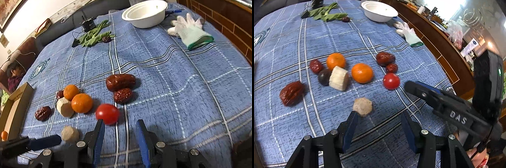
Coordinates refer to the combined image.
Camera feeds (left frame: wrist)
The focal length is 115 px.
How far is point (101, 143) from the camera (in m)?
0.091
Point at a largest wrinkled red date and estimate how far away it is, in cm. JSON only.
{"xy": [120, 81], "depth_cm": 17.5}
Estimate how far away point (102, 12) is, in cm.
104.3
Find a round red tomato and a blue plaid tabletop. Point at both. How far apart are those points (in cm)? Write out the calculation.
Round red tomato: pixel (107, 113), depth: about 14.7 cm
Blue plaid tabletop: pixel (187, 94), depth: about 13.9 cm
Gap in the image plane: about 11.1 cm
Depth gap = 14.7 - 13.9 = 0.8 cm
Total distance = sqrt(gap in the image plane^2 + depth gap^2) = sqrt(11.1^2 + 0.8^2) = 11.1 cm
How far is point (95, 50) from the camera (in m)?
0.302
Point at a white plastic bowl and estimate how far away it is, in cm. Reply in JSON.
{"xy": [145, 13], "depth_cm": 32.7}
